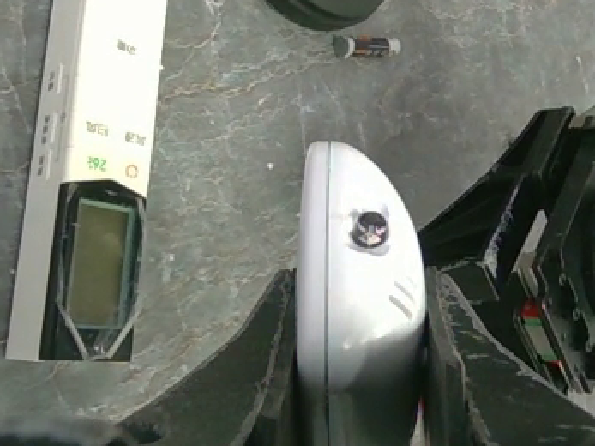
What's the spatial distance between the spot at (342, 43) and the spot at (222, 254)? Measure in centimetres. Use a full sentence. In the real scene, the spot at (342, 43) and the spot at (222, 254) are separated by 12.2 centimetres, point to point.
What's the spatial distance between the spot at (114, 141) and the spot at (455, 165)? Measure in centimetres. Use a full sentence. In the real scene, the spot at (114, 141) and the spot at (455, 165) are separated by 23.9 centimetres, point to point.
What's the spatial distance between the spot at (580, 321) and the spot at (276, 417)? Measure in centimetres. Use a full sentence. In the real scene, the spot at (580, 321) and the spot at (276, 417) are separated by 24.0 centimetres, point to point.
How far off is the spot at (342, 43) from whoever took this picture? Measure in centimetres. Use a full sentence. In this image, the depth of the spot at (342, 43) is roughly 34.6 centimetres.
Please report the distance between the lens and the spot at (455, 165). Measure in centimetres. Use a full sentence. In this image, the depth of the spot at (455, 165) is roughly 41.9 centimetres.
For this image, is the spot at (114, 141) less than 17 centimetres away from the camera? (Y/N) N
